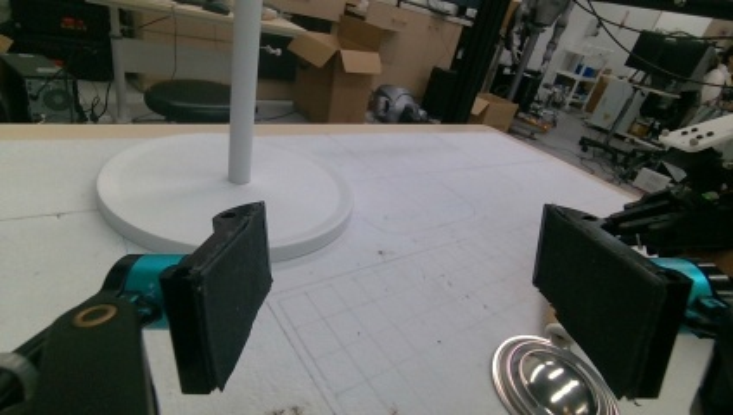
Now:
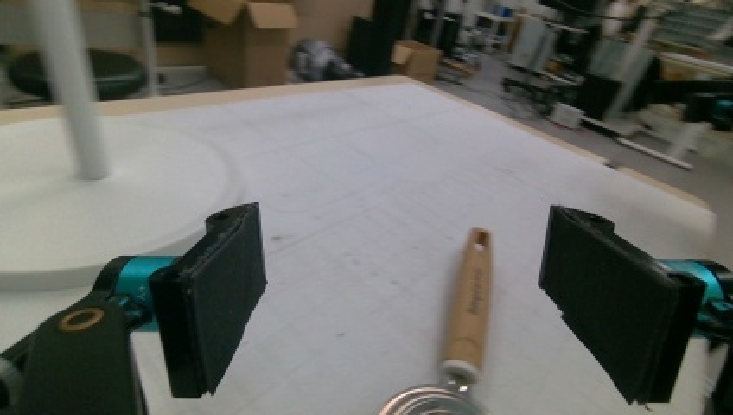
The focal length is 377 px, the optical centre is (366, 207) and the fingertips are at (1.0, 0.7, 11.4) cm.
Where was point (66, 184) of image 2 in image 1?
[220, 184]
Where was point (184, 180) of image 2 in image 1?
[306, 193]
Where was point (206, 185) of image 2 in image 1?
[324, 200]
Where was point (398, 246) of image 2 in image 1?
[488, 276]
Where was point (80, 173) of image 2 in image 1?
[231, 177]
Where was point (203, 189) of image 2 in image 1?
[321, 202]
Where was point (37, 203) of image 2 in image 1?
[201, 196]
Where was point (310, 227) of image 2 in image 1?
[409, 247]
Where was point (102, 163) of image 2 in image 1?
[248, 171]
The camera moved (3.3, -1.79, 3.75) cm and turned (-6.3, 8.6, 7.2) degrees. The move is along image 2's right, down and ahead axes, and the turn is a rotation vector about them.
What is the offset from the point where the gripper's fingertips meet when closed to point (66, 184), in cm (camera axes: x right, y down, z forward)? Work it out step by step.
Same point in image 1: (220, 184)
Lens distortion: small
Without the rotation = (220, 184) rotated by (6.3, -8.6, -7.2) degrees = (144, 163)
Shift in x = 144 - 66 = 78 px
Pixels from centre = 144 - 366 = -222 px
Depth = (focal length * move right - pixels from centre * move ahead) / shift = (377 * 3.3 - (-222) * 3.75) / 78 = (1244.1 - (-832.5)) / 78 = 2076.6 / 78 = 26.6 cm
Right of the camera: about -21.5 cm
Down from the camera: about -1.6 cm
From the fingertips = (right, down, depth) - fingertips = (-21.5, -1.6, 26.6) - (1.0, 0.7, 11.4) = (-22.5, -2.3, 15.2) cm
Between the fingers? no
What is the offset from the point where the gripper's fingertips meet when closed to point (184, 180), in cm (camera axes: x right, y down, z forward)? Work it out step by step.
Same point in image 1: (306, 193)
Lens distortion: small
Without the rotation = (306, 193) rotated by (6.3, -8.6, -7.2) degrees = (241, 162)
Shift in x = 241 - 184 = 57 px
Pixels from centre = 241 - 366 = -125 px
Depth = (focal length * move right - pixels from centre * move ahead) / shift = (377 * 3.3 - (-125) * 3.75) / 57 = (1244.1 - (-468.75)) / 57 = 1712.85 / 57 = 30.0 cm
Right of the camera: about -14.7 cm
Down from the camera: about -2.1 cm
From the fingertips = (right, down, depth) - fingertips = (-14.7, -2.1, 30.0) - (1.0, 0.7, 11.4) = (-15.7, -2.8, 18.6) cm
Between the fingers? no
